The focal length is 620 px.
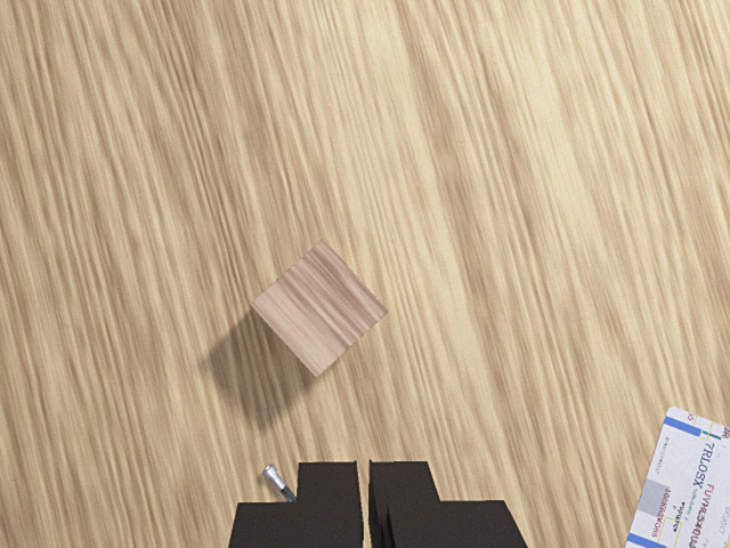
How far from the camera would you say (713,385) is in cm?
35.9

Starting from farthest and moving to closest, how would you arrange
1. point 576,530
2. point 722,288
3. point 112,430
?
1. point 722,288
2. point 576,530
3. point 112,430

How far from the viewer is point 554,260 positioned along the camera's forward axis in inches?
13.85

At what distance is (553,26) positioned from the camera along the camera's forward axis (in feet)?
1.191

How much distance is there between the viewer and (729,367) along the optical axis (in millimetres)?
361

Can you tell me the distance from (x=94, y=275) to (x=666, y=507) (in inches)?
12.98

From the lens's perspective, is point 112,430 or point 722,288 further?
point 722,288

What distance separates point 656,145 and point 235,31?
0.245 metres

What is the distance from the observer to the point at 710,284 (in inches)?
14.32

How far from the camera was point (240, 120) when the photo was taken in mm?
333

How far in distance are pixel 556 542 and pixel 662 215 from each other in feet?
0.622

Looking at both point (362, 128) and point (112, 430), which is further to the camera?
point (362, 128)

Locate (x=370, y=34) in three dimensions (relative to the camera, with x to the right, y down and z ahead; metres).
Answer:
(0.003, -0.133, 0.347)

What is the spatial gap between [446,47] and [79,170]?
0.211 metres

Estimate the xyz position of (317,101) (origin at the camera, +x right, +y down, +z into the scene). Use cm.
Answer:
(-2.6, -9.4, 34.0)

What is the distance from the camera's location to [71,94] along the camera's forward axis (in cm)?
32.1

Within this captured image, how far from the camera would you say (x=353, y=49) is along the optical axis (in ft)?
1.132
